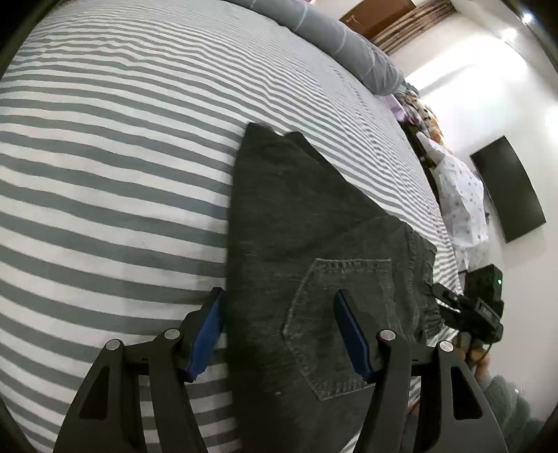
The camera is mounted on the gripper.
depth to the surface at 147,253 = 9.7 centimetres
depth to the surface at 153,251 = 10.0 centimetres
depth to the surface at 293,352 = 11.7 centimetres
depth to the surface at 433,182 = 148.8 centimetres
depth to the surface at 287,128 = 21.5 centimetres
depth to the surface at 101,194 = 8.7 centimetres
